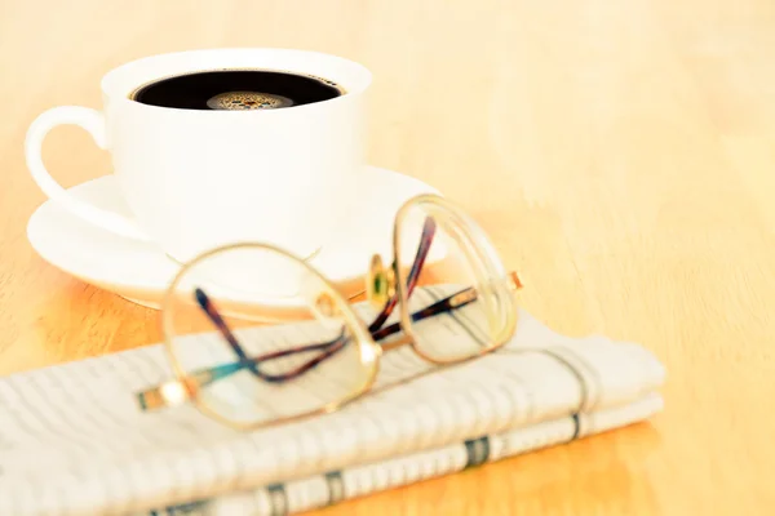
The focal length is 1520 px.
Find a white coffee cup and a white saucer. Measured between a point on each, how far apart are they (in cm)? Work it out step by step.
White coffee cup: pixel (220, 156), depth: about 52.3 cm
White saucer: pixel (155, 267), depth: about 54.6 cm
Difference across the image: about 4.6 cm
Depth difference = 54.6 - 52.3 = 2.3 cm
Straight-line distance = sqrt(difference across the image^2 + depth difference^2) = sqrt(4.6^2 + 2.3^2) = 5.1 cm
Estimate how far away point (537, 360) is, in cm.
47.2
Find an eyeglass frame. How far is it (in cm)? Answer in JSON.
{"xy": [351, 320], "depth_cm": 46.3}
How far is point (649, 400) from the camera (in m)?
0.478
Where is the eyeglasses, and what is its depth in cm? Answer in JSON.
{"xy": [323, 324], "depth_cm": 48.2}
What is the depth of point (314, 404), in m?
0.450
